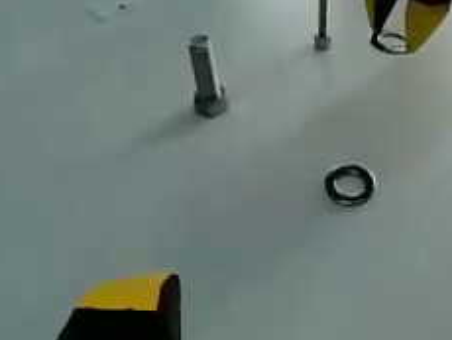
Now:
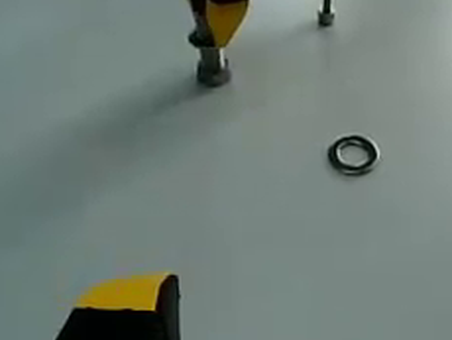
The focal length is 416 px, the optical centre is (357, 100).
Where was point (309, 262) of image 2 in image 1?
[308, 291]
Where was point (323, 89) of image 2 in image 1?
[321, 114]
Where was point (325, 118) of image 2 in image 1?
[322, 147]
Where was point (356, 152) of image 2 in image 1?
[353, 182]
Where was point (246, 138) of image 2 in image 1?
[245, 167]
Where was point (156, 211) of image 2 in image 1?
[157, 242]
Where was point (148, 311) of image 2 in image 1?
on the gripper
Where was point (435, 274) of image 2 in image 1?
[434, 299]
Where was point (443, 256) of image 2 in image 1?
[442, 281]
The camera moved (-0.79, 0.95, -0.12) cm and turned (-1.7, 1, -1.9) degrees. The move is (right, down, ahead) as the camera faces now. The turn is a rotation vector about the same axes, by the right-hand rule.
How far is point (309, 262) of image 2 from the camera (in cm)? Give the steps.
Match in image 1: (308, 291)
Lens distortion: too large to triangulate
Estimated depth: about 22.0 cm
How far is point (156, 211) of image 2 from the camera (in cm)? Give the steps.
Match in image 1: (157, 242)
Lens distortion: too large to triangulate
Estimated depth: about 23.2 cm
